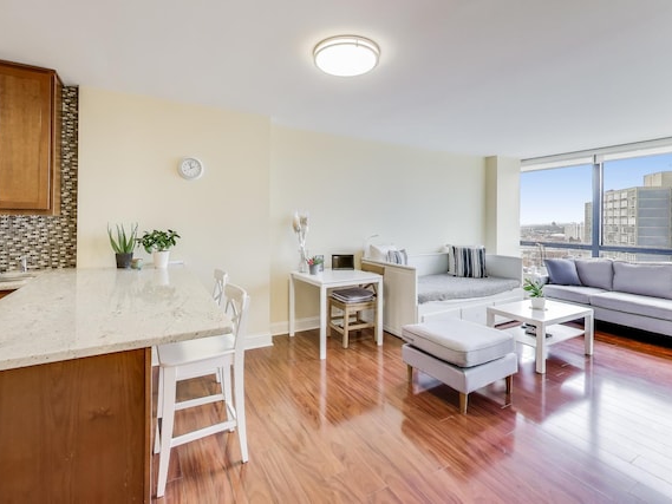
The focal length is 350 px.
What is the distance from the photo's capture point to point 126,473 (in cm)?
111

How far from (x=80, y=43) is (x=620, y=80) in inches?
149

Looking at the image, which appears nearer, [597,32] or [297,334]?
[597,32]

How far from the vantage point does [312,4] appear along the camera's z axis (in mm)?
1736

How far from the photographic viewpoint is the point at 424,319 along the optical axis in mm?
3689

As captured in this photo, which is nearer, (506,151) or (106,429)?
(106,429)

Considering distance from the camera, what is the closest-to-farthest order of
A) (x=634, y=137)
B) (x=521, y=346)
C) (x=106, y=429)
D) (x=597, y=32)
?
(x=106, y=429) → (x=597, y=32) → (x=521, y=346) → (x=634, y=137)

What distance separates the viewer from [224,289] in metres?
2.03

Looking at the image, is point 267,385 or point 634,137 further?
point 634,137

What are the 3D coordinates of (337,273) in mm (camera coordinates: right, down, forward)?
(12, 233, 3785)

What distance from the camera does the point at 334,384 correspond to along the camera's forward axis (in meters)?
2.72

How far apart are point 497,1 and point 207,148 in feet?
8.25

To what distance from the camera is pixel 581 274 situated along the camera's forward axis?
463 cm

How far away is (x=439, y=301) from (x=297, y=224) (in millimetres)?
1776

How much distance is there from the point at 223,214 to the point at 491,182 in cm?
430

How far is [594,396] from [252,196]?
3.29 m

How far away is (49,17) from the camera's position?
184 centimetres

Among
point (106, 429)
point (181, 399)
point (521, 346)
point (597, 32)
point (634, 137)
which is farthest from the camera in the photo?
point (634, 137)

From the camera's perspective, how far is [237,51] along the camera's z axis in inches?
86.5

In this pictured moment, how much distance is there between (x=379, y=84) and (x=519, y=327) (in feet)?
9.65

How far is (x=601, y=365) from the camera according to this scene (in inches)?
121

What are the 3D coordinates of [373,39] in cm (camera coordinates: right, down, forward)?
(22, -126, 205)

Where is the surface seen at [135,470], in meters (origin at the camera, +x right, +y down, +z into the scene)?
(-0.65, 0.71, 1.12)
